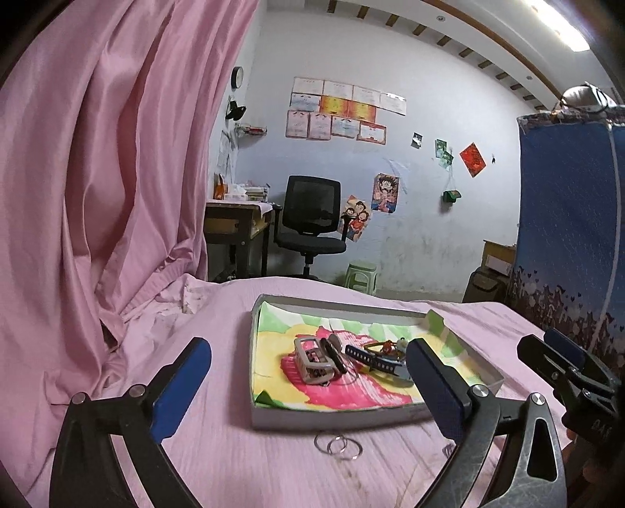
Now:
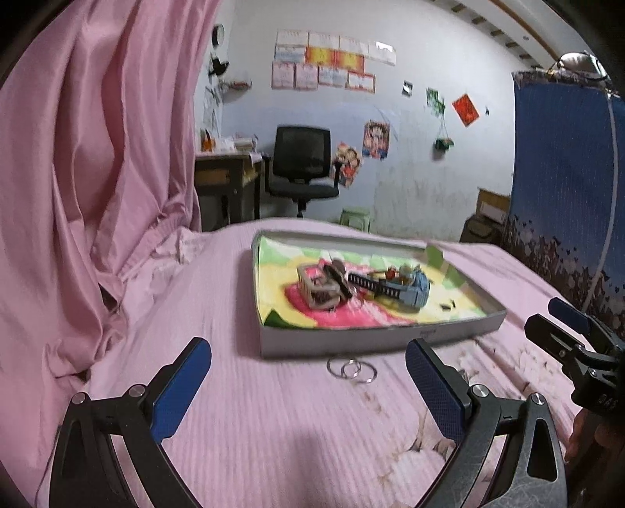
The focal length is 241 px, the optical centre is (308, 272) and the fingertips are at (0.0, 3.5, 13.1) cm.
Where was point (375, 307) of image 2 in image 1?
[370, 381]
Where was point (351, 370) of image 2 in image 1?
[337, 447]
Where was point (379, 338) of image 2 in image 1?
[367, 418]
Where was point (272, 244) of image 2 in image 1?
[273, 310]
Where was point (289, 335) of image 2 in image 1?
[279, 414]
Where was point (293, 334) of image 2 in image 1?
[282, 413]
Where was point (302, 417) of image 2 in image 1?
[284, 488]
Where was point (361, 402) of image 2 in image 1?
[343, 479]
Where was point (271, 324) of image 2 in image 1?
[262, 402]
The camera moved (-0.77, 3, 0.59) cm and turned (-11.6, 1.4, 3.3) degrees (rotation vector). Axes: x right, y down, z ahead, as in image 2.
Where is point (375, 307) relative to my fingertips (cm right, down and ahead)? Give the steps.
In image 1: (370, 381)
Lens distortion: too large to triangulate
Estimated depth: about 28.3 cm
Right of the camera: about 8.2 cm
Down from the camera: about 4.2 cm
From the fingertips = (right, down, depth) - fingertips = (8.2, 4.2, 28.3) - (0.0, 3.5, 13.1) = (8.2, 0.7, 15.2) cm
Would closing now pinch that exact spot? no
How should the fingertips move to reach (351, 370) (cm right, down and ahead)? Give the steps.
In image 1: (337, 447)
Lens distortion: too large to triangulate
Estimated depth: about 18.7 cm
Right of the camera: about 3.6 cm
Down from the camera: about 8.2 cm
From the fingertips = (right, down, depth) - fingertips = (3.6, 8.2, 18.7) - (0.0, 3.5, 13.1) = (3.6, 4.7, 5.6) cm
Would closing now pinch that exact spot? no
